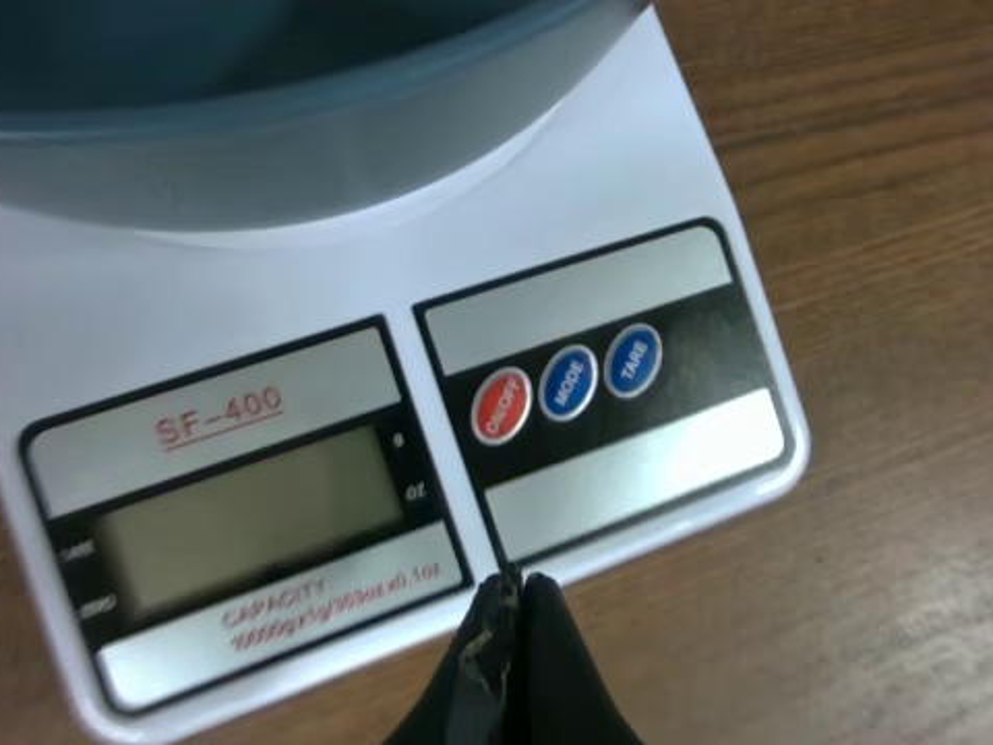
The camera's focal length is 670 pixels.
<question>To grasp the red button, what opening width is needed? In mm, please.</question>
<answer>10 millimeters</answer>
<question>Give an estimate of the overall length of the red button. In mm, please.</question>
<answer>16 millimeters</answer>
